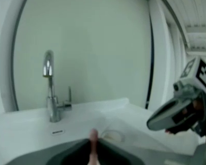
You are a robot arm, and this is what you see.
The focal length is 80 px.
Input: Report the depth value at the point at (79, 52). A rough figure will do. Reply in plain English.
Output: I'd estimate 0.50 metres.
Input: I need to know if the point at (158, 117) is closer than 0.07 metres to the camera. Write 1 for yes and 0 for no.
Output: 0
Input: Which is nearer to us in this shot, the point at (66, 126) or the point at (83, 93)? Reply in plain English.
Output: Pretty sure it's the point at (66, 126).
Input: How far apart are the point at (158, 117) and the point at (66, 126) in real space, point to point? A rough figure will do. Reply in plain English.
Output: Just about 0.30 metres.
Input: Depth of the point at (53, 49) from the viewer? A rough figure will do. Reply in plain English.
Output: It's about 0.41 metres away.
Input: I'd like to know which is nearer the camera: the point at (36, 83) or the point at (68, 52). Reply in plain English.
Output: Pretty sure it's the point at (36, 83).
